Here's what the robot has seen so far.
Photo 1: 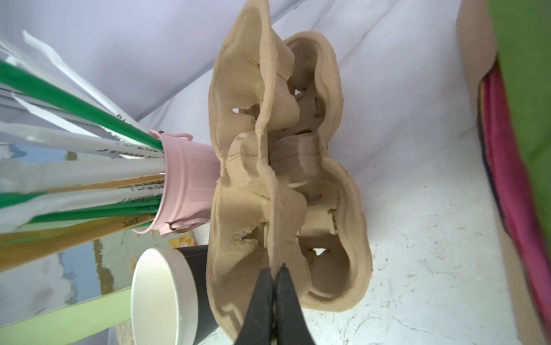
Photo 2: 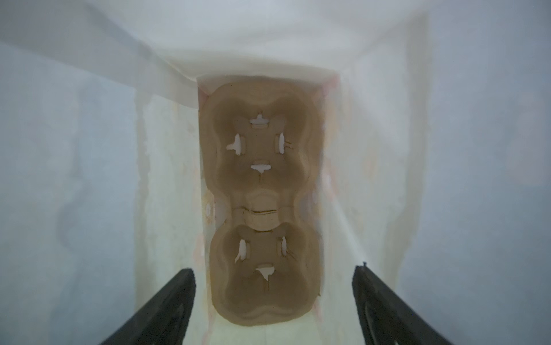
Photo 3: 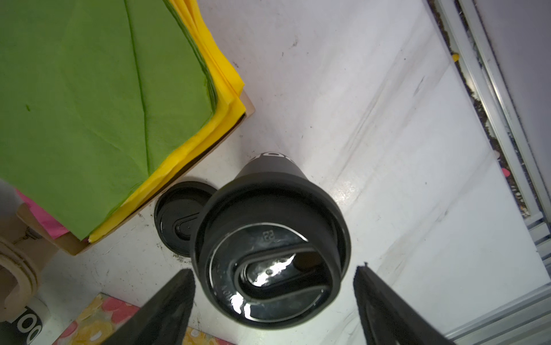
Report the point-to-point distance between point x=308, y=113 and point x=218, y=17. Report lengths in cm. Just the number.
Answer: 11.2
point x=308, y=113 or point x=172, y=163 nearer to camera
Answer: point x=172, y=163
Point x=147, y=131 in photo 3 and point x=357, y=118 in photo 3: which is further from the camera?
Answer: point x=357, y=118 in photo 3
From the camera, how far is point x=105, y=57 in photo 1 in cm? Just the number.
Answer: 35.9
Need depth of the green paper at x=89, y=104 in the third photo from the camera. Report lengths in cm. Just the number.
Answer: 14.8
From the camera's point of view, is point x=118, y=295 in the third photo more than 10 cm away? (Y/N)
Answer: Y
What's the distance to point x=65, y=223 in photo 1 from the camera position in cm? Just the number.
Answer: 10.6
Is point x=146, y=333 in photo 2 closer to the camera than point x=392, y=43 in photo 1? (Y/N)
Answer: Y
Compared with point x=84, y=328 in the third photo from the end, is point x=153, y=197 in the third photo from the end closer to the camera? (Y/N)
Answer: Y
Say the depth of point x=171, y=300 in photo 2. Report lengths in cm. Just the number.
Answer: 7.5
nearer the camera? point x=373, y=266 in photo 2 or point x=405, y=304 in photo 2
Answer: point x=405, y=304 in photo 2
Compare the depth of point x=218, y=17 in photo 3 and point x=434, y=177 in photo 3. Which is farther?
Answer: point x=434, y=177 in photo 3
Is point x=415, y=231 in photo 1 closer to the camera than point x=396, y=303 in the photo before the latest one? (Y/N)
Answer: N
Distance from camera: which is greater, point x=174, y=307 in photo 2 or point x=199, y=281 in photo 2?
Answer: point x=199, y=281 in photo 2
